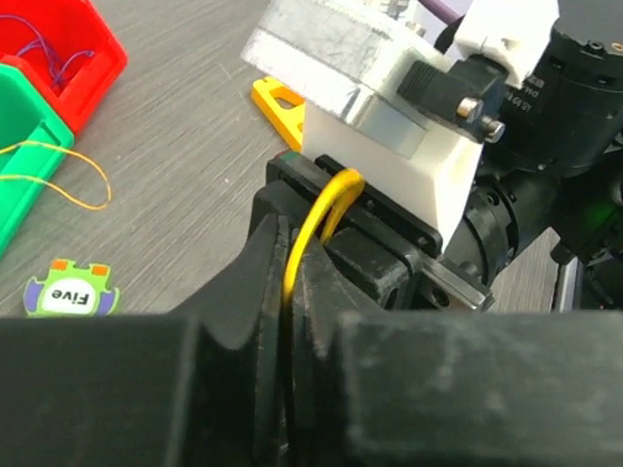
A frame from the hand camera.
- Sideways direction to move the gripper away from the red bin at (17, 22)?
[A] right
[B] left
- A
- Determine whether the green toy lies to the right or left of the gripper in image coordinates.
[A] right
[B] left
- B
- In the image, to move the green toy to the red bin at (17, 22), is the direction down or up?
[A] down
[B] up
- B
